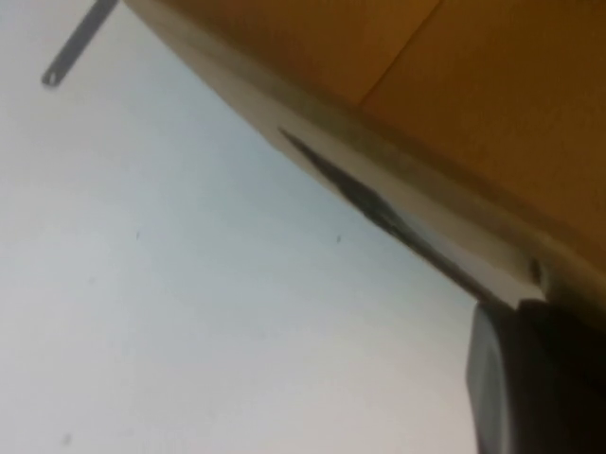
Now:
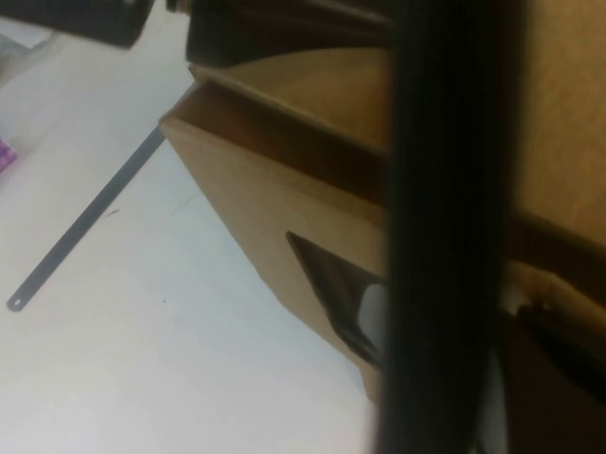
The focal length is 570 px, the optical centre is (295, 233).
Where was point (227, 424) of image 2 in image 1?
[297, 194]
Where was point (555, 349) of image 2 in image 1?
on the gripper
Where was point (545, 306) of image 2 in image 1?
on the gripper
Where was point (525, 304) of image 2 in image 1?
on the gripper
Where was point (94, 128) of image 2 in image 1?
out of view
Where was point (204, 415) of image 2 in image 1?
[273, 188]
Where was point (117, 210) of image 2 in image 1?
out of view
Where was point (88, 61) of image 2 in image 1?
out of view
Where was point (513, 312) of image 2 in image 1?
on the gripper
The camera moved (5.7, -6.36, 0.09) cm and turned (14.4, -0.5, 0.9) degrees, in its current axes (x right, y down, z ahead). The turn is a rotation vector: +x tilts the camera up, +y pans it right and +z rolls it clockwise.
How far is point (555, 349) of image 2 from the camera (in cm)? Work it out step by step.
In image 1: it moves with the camera, so can't triangulate
Depth by eye ≈ 9.4 cm
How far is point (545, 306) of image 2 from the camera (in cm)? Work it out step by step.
In image 1: it moves with the camera, so can't triangulate
Depth by eye ≈ 10.7 cm
